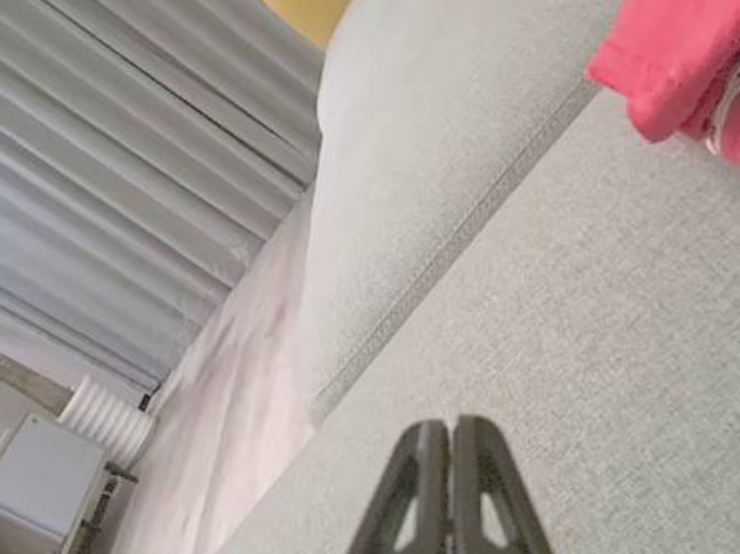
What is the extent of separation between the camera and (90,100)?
3705mm

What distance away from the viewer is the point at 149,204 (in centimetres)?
388.7

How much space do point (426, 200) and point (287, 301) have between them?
6.918 ft

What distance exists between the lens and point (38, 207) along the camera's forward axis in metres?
3.880

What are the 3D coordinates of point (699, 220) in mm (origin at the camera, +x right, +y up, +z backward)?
(103, 18, -252)

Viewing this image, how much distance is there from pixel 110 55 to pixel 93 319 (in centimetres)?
124.7

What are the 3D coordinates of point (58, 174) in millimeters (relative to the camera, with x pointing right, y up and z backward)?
(-1371, 442, -3828)

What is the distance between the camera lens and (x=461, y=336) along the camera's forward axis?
35.4 cm

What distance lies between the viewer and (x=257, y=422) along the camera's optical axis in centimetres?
216.9

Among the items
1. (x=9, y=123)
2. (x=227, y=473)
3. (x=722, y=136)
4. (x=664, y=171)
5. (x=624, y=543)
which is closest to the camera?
(x=624, y=543)

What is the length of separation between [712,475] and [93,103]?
12.536ft

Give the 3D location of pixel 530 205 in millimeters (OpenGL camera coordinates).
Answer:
(78, 34, -395)

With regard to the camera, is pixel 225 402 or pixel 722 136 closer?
pixel 722 136

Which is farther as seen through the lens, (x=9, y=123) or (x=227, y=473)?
(x=9, y=123)

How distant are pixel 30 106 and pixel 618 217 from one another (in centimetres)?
380.5

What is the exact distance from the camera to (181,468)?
8.707ft

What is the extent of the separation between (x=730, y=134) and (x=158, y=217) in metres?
3.822

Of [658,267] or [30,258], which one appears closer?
[658,267]

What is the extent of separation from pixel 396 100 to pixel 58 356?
3559 millimetres

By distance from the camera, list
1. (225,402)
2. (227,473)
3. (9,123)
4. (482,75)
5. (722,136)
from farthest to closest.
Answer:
(9,123) → (225,402) → (227,473) → (482,75) → (722,136)

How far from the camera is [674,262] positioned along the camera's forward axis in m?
0.250

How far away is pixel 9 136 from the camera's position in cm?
376.3

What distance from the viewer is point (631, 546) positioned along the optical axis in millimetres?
193
